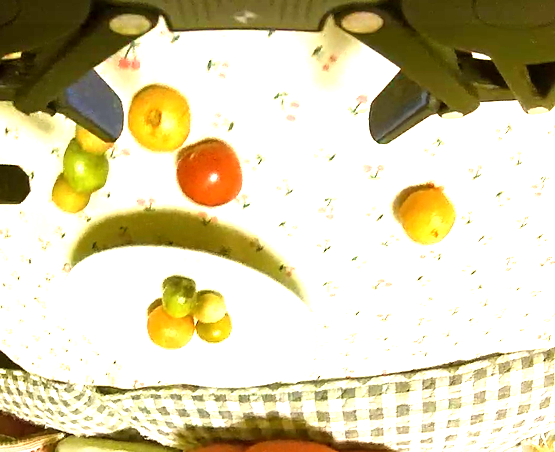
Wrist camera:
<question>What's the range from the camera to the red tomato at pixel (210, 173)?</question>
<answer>8.2 inches</answer>
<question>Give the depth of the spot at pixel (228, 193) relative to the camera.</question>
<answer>8.5 inches</answer>
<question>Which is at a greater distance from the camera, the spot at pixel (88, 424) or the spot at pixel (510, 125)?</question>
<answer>The spot at pixel (88, 424)</answer>
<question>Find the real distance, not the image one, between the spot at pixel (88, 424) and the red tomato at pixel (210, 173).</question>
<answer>22.9 inches</answer>
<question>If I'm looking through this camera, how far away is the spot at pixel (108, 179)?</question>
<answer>9.7 inches</answer>
